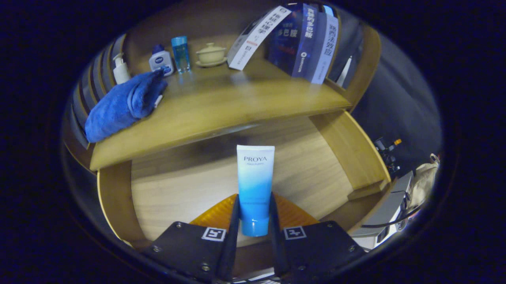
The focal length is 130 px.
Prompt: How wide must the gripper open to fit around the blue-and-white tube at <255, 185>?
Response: Best guess: 3.3 centimetres.

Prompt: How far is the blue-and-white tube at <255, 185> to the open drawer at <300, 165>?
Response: About 14.9 centimetres.

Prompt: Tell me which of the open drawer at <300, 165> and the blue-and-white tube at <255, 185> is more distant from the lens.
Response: The open drawer.

